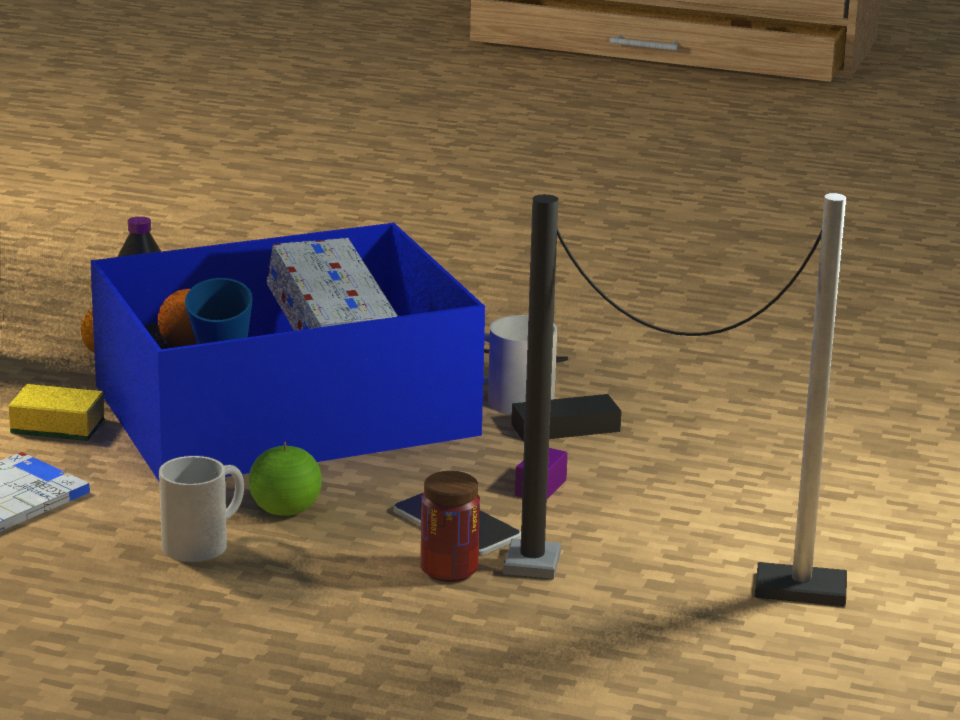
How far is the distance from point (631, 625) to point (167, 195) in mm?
1428

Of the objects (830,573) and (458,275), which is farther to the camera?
(458,275)

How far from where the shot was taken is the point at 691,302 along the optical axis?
3.31 meters

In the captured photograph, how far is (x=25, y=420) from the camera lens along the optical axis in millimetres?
2868

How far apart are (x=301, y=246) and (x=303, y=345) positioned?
22.2 centimetres

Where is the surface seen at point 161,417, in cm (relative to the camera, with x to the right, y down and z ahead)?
(-36.2, 6.5, 272.4)

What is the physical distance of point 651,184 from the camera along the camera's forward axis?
375.7cm

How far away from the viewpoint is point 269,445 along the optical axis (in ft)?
9.16

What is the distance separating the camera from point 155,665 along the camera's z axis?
239.8 centimetres

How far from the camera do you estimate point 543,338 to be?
2.49 meters

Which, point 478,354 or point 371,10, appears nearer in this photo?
point 478,354

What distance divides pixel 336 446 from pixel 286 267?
0.772 ft

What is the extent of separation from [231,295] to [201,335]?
6.8 centimetres

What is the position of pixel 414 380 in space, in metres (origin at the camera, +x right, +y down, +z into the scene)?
(-0.078, 0.024, 2.838)

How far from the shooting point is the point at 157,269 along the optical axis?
2.98 metres

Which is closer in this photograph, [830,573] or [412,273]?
[830,573]

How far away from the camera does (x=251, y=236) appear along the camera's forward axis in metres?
3.51
